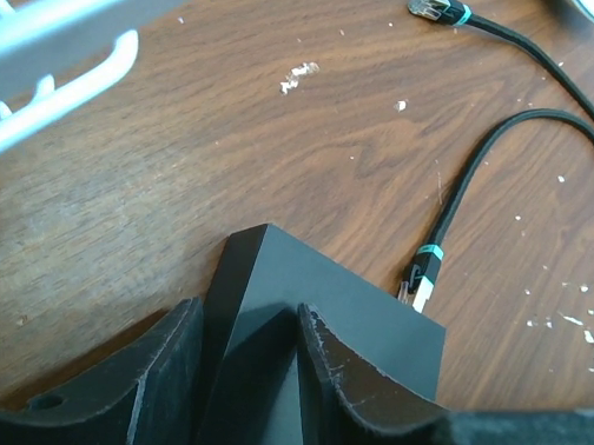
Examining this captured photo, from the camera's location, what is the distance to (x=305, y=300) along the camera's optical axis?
154 mm

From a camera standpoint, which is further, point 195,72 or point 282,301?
point 195,72

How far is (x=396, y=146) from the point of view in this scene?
239 millimetres

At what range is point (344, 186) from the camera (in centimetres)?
21.0

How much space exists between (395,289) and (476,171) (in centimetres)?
10.8

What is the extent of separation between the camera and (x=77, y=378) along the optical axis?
83 millimetres

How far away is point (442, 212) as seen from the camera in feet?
0.830

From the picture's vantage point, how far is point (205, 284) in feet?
0.523

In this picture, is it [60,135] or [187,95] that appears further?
[187,95]

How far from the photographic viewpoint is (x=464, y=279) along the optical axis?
0.841 feet

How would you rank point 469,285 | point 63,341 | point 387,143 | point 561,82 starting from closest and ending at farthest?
point 63,341 → point 387,143 → point 469,285 → point 561,82

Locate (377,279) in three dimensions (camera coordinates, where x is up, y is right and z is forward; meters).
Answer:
(-0.026, 0.037, 0.213)

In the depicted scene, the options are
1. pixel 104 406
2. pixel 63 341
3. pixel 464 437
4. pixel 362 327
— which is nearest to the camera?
pixel 464 437

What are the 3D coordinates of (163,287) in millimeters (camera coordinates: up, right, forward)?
(-22, -44, 150)

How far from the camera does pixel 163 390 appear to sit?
0.289 ft

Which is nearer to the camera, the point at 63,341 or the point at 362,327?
the point at 63,341

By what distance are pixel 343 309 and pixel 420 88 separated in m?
0.152

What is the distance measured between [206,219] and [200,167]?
19 millimetres

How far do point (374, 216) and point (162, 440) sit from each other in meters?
0.153

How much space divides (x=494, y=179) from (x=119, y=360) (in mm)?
264

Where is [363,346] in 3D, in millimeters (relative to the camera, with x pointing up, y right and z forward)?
(-45, 24, 166)

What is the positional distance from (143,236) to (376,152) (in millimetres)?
125

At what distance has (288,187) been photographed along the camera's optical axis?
19.0 centimetres
